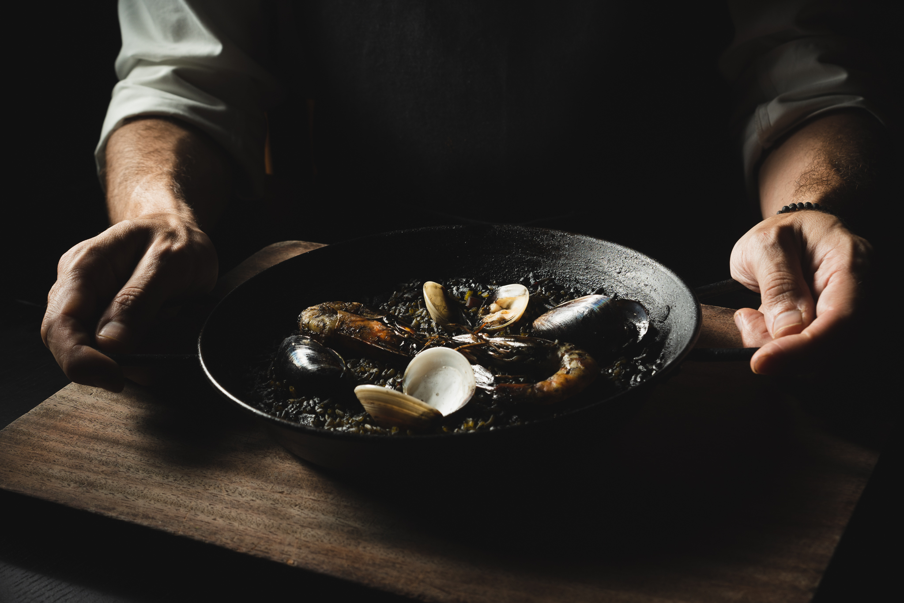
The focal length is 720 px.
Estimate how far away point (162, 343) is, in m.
0.558
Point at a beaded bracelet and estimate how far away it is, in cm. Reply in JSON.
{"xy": [804, 207], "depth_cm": 53.5}
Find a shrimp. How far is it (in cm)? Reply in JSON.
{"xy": [534, 358], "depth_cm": 45.1}
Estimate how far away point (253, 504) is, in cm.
39.6
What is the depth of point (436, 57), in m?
0.721
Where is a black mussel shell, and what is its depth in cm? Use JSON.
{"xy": [595, 323], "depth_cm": 46.0}
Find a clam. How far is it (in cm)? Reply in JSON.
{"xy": [422, 391], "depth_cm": 44.0}
